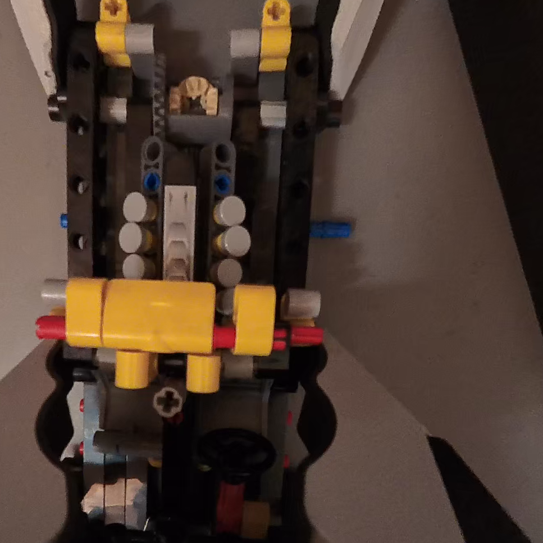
[request] Please report the distance between the lens and the surface at (410,419). Answer in a sentence.
[reply] The z-distance from the camera to the surface at (410,419) is 3.8 inches.
[request] please estimate depth for the surface at (520,200)
Answer in a sentence.
[reply] Seen from the camera, the surface at (520,200) lies at a depth of 6.6 inches.
[request] Could you work out the distance between the surface at (278,18) and the surface at (56,444)? Answer in a sentence.
[reply] The surface at (278,18) and the surface at (56,444) are 5.2 inches apart.
[request] Between the surface at (56,444) and the surface at (39,482), which is further from where the shot was taken? Answer in a sentence.
[reply] Comparing how far the surface at (39,482) and the surface at (56,444) are from the camera, the farther is the surface at (56,444).
[request] Quick check: how far is the surface at (410,419) from the surface at (520,200)? Answer in a sentence.
[reply] The distance of the surface at (410,419) from the surface at (520,200) is about 3.9 inches.
[request] Camera distance of the surface at (470,9)? Answer in a sentence.
[reply] Looking through the camera, the surface at (470,9) is about 6.6 inches away.
[request] What's the depth to the surface at (110,145)? Answer in a sentence.
[reply] The depth at the surface at (110,145) is 5.9 inches.
